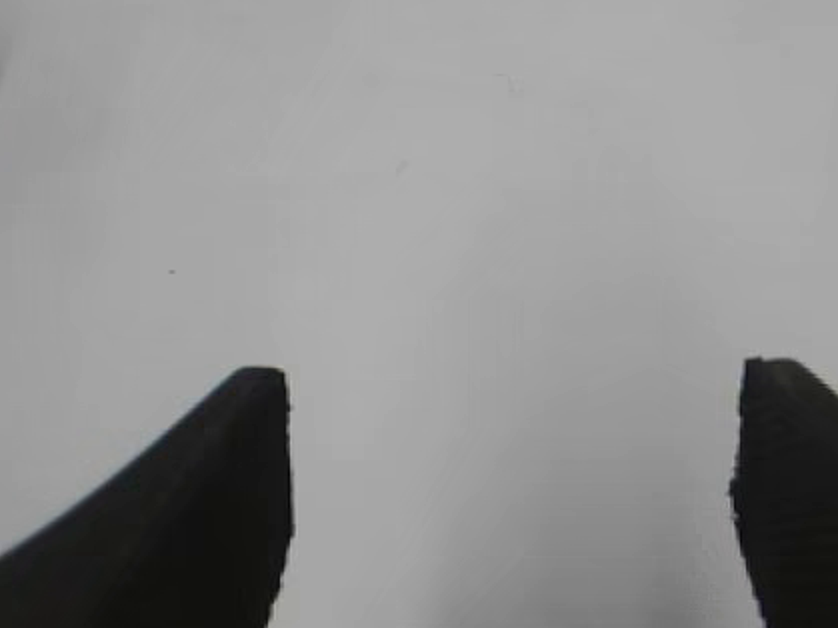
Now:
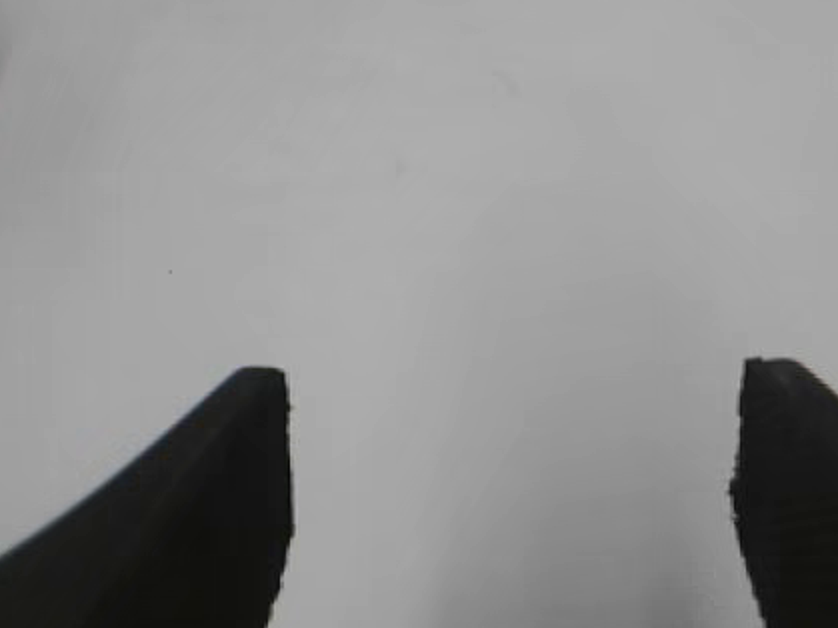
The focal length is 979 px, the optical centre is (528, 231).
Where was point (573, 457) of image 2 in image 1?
[572, 456]
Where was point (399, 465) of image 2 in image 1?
[398, 464]
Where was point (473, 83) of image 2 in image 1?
[473, 83]
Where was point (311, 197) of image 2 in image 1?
[311, 197]
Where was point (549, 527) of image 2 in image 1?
[548, 526]
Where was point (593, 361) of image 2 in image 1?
[592, 360]
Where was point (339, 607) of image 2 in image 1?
[338, 605]
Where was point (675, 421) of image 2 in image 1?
[674, 420]
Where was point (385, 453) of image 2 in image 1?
[384, 452]
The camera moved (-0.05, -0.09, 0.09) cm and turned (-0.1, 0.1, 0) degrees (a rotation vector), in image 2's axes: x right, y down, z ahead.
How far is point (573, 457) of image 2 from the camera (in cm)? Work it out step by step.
Same point in image 1: (572, 456)
Lens distortion: small
With the camera's turn undone = (572, 456) rotated by (0.1, -0.1, 0) degrees = (570, 454)
Parallax in x = 570 − 573 = -3 px, too small to triangulate
Depth by eye ≈ 36.4 cm
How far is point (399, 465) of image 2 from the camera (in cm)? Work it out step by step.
Same point in image 1: (398, 464)
Lens distortion: small
With the camera's turn undone = (398, 464) rotated by (0.1, -0.1, 0) degrees = (396, 462)
Parallax in x = 396 − 399 = -3 px, too small to triangulate
Depth by eye ≈ 35.9 cm
